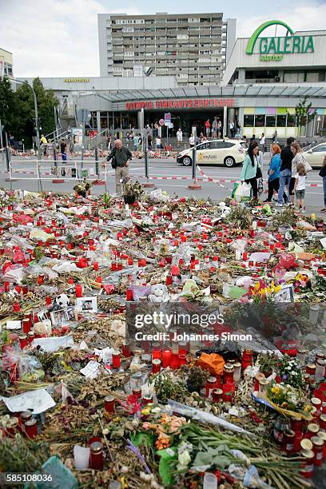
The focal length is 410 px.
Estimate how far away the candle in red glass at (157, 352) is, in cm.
382.4
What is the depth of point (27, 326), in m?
4.43
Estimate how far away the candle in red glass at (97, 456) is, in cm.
265.4
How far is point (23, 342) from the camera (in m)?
4.00
